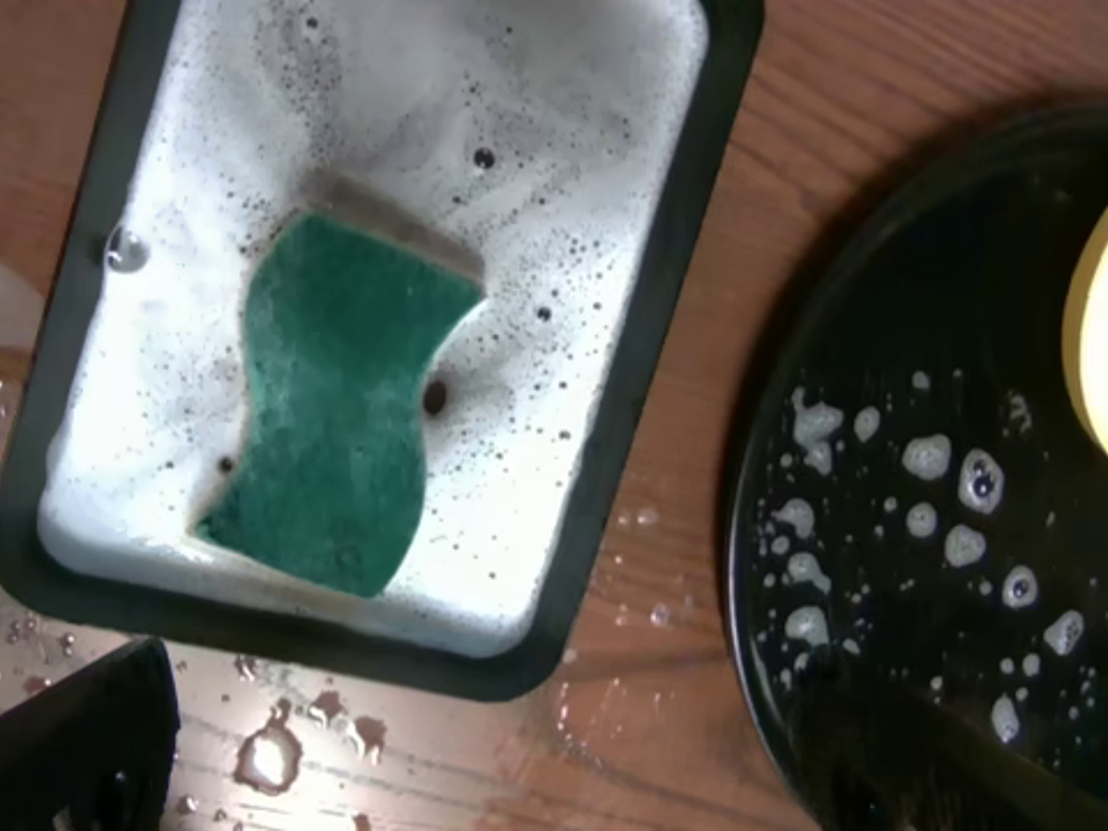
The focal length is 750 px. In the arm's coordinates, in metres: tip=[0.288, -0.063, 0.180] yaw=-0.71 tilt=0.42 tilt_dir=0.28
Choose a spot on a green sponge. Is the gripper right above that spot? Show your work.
Green sponge: at (328, 405)
Going straight down, the gripper lands at: (364, 465)
Gap right in the picture: about -0.012 m
Gap up in the picture: about 0.020 m
Picture right, in the arm's axes = (cos(yaw), sin(yaw)) = (cos(-0.71), sin(-0.71)) = (0.758, -0.652)
Picture up, in the arm's axes = (-sin(yaw), cos(yaw)) = (0.652, 0.758)
Move = gap right * picture right + gap up * picture up = -0.012 * (0.758, -0.652) + 0.020 * (0.652, 0.758) = (0.004, 0.023) m
New position = tip + move = (0.288, -0.063) + (0.004, 0.023) = (0.292, -0.040) m
Distance to move = sqrt(0.004^2 + 0.023^2) = 0.023 m
Lined up (within 0.02 m)? 0.023 >= 0.02, so no
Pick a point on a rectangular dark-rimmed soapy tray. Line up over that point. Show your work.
Rectangular dark-rimmed soapy tray: at (652, 347)
Going straight down, the gripper lands at: (364, 465)
Gap right in the picture: about 0.111 m
Gap up in the picture: about 0.040 m
Picture right, in the arm's axes = (cos(yaw), sin(yaw)) = (cos(-0.71), sin(-0.71)) = (0.758, -0.652)
Picture up, in the arm's axes = (-sin(yaw), cos(yaw)) = (0.652, 0.758)
Move = gap right * picture right + gap up * picture up = 0.111 * (0.758, -0.652) + 0.040 * (0.652, 0.758) = (0.110, -0.042) m
New position = tip + move = (0.288, -0.063) + (0.110, -0.042) = (0.398, -0.105) m
Distance to move = sqrt(0.110^2 + (-0.042)^2) = 0.118 m
Lined up before moving (within 0.02 m)? 0.118 >= 0.02, so no
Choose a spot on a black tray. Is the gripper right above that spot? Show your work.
Black tray: at (896, 575)
Going straight down, the gripper lands at: (364, 465)
Gap right in the picture: about 0.234 m
Gap up in the picture: about -0.060 m
Picture right, in the arm's axes = (cos(yaw), sin(yaw)) = (cos(-0.71), sin(-0.71)) = (0.758, -0.652)
Picture up, in the arm's axes = (-sin(yaw), cos(yaw)) = (0.652, 0.758)
Move = gap right * picture right + gap up * picture up = 0.234 * (0.758, -0.652) + (-0.060) * (0.652, 0.758) = (0.138, -0.198) m
New position = tip + move = (0.288, -0.063) + (0.138, -0.198) = (0.426, -0.261) m
Distance to move = sqrt(0.138^2 + (-0.198)^2) = 0.241 m
Lined up (within 0.02 m)? 0.241 >= 0.02, so no
